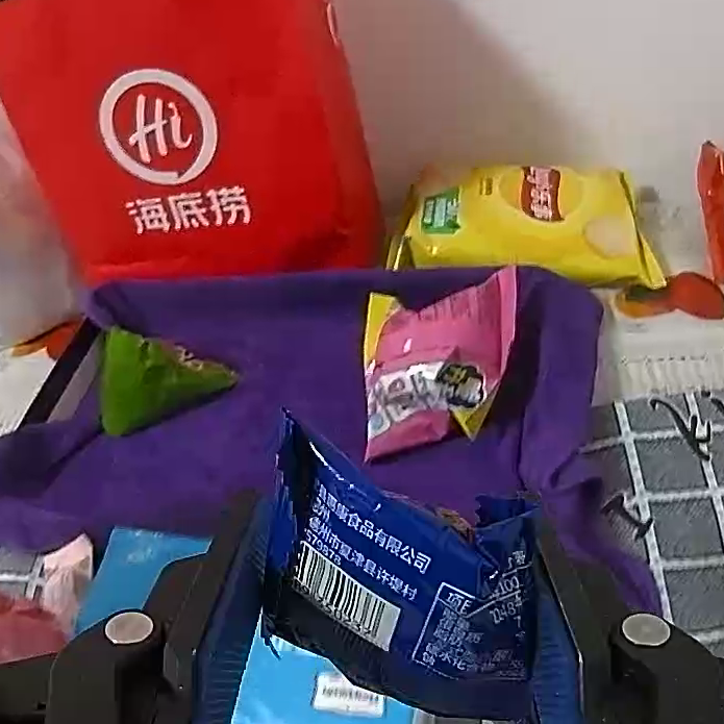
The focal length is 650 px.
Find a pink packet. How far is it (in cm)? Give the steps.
Pixel: (435, 365)
Edge pixels: (365, 365), (506, 362)
Size in the image = √((506 - 365)² + (365 - 362)²) = 141 px
Real size ≈ 7.7 cm
Depth = focal length × real size / size in the image = 650 × 7.7 / 141 = 35.5 cm
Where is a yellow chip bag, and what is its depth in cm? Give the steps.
Pixel: (563, 219)
Edge pixels: (405, 215), (640, 229)
Size in the image = √((640 - 405)² + (229 - 215)²) = 235 px
Real size ≈ 17.3 cm
Depth = focal length × real size / size in the image = 650 × 17.3 / 235 = 47.9 cm
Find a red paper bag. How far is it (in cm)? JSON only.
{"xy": [169, 78], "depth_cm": 36.5}
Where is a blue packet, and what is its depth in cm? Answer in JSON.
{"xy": [418, 600], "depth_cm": 9.9}
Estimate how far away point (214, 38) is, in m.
0.344
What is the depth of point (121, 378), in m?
0.381
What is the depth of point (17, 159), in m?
0.451
